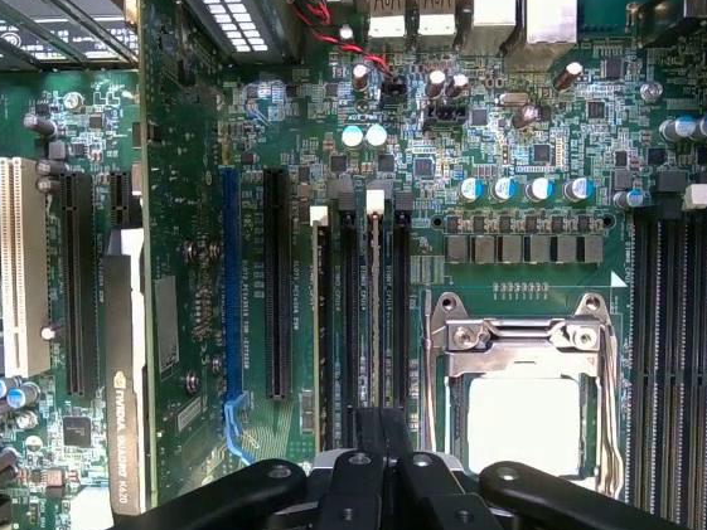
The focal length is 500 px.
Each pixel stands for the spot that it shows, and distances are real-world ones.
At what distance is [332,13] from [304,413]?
156 millimetres

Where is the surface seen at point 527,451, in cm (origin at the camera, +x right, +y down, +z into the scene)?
(6.8, 7.3, 19.3)

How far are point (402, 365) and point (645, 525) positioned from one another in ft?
0.386

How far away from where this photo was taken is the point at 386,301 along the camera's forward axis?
0.645 ft

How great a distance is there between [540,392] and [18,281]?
0.207 metres

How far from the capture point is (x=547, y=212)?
0.644 feet

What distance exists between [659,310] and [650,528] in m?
0.135

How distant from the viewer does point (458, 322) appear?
194 millimetres

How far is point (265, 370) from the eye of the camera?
20.1 cm

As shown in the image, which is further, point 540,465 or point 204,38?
point 540,465

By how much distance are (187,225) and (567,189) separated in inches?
5.56

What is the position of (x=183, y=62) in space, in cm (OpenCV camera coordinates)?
(-5.2, -6.2, 15.1)

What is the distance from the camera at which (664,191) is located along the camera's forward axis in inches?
7.52

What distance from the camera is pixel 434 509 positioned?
0.290 feet

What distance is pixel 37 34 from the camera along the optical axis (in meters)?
0.172

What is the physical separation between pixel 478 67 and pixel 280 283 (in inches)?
4.55

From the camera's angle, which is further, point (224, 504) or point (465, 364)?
point (465, 364)

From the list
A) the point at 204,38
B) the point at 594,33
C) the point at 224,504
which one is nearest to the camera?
the point at 224,504

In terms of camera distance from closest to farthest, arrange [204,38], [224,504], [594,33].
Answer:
[224,504], [204,38], [594,33]

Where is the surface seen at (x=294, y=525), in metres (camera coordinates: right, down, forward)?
(-0.012, 0.051, 0.095)

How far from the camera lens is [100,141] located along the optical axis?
0.200 meters

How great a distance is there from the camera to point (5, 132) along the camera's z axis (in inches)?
7.88
